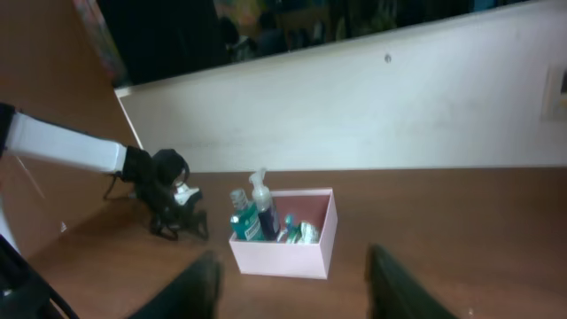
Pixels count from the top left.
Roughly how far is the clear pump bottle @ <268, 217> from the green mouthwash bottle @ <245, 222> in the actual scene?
9.1 cm
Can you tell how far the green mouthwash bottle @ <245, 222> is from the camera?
59.9 cm
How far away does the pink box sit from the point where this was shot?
71.9 cm
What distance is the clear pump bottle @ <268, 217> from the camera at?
67.9 cm
